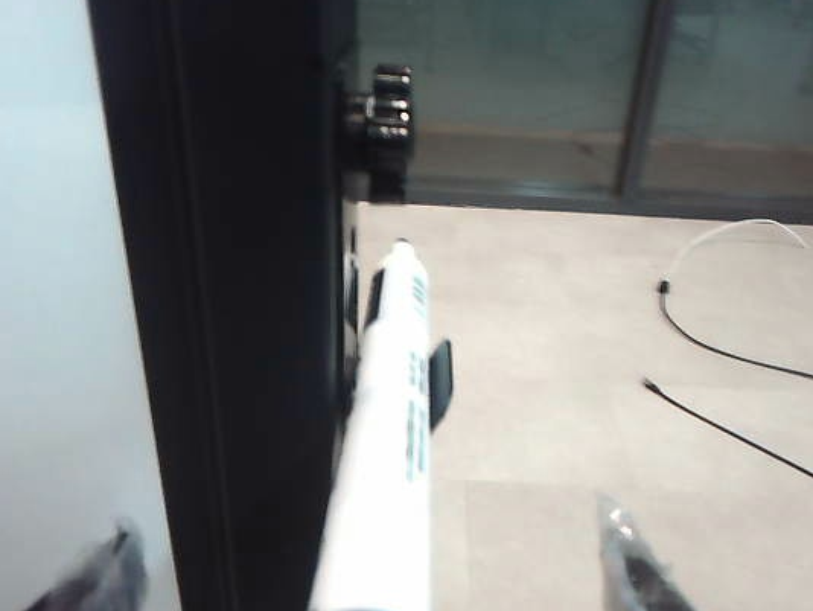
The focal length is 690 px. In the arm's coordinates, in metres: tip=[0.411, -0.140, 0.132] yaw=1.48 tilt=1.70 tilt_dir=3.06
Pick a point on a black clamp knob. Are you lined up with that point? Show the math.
Black clamp knob: pixel (381, 113)
Spot straight below the gripper: (370, 540)
Error right in the picture ≈ -0.003 m
Error up in the picture ≈ 0.032 m
Picture right, in the arm's axes = (cos(yaw), sin(yaw)) = (cos(1.48), sin(1.48)) = (0.091, 0.996)
Picture up, in the arm's axes = (-sin(yaw), cos(yaw)) = (-0.996, 0.091)
Move = error right * picture right + error up * picture up = -0.003 * (0.091, 0.996) + 0.032 * (-0.996, 0.091) = (-0.032, 0.000) m
New position = tip + move = (0.411, -0.140) + (-0.032, 0.000) = (0.379, -0.140) m
Length of the move = sqrt((-0.032)^2 + 0.000^2) = 0.032 m
Lined up (within 0.02 m)? 0.032 >= 0.02, so no
